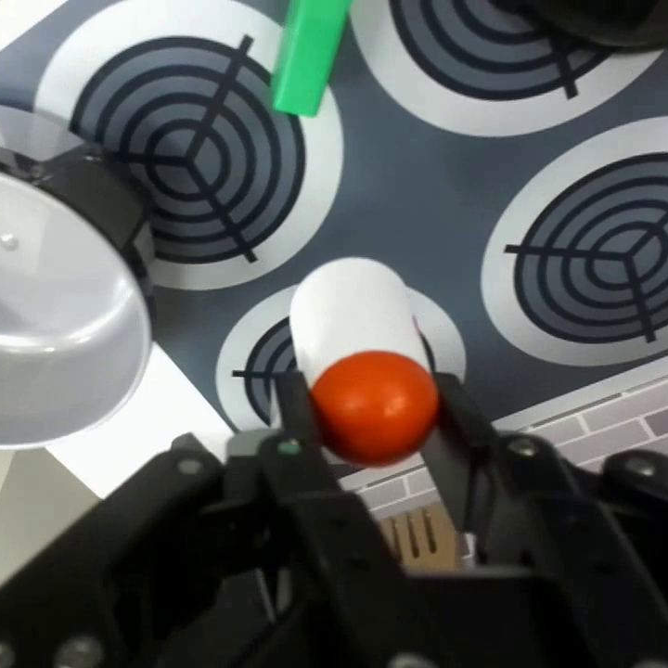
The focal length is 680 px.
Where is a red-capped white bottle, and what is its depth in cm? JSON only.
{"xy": [353, 314], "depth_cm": 16.9}
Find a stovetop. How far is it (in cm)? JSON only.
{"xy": [415, 199], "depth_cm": 26.7}
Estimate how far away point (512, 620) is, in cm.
8.7
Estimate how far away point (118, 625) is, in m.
0.087
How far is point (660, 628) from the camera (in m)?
0.075
